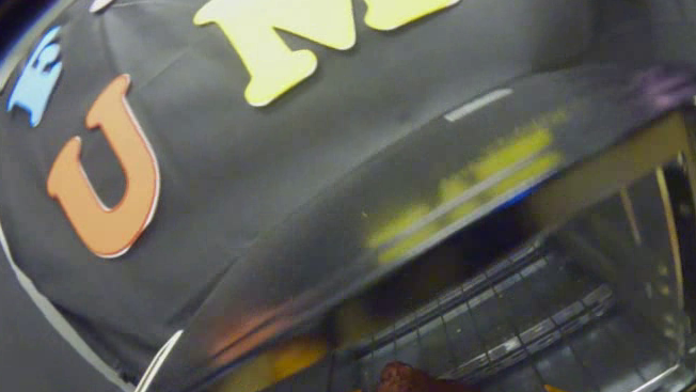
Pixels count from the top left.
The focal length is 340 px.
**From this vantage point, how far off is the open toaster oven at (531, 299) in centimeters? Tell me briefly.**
That's 20.9 centimeters.

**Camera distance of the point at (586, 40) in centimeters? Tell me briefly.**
That's 40.6 centimeters.

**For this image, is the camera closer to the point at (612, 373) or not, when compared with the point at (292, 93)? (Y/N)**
Y

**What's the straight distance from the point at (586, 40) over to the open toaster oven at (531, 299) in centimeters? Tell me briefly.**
I'd say 49.8 centimeters.

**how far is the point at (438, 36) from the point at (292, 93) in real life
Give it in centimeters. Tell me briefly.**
About 22.8 centimeters apart.

